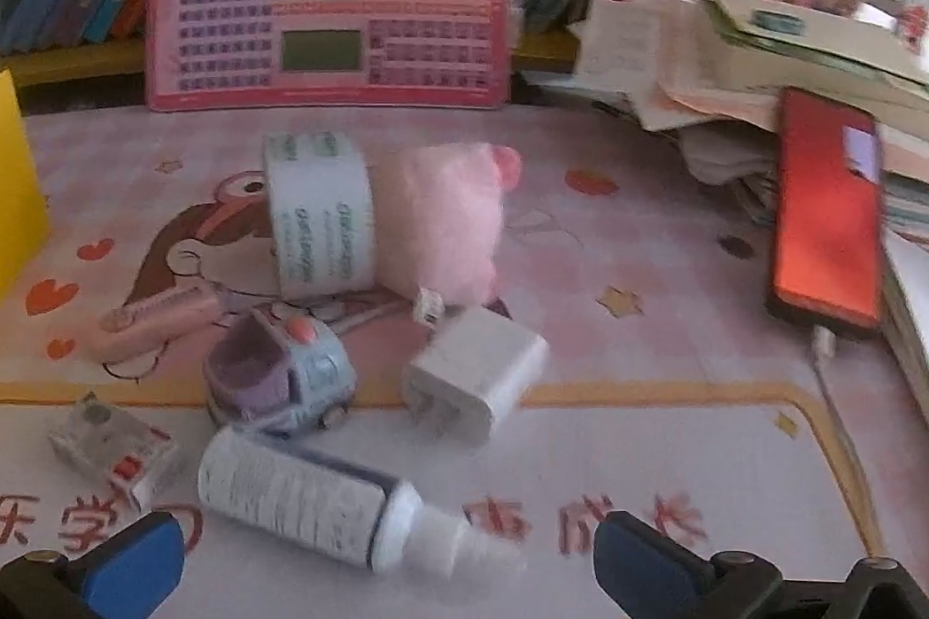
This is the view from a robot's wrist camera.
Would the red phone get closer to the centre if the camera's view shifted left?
no
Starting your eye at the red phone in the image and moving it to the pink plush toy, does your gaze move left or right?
left
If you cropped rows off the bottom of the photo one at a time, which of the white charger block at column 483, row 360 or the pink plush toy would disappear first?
the white charger block
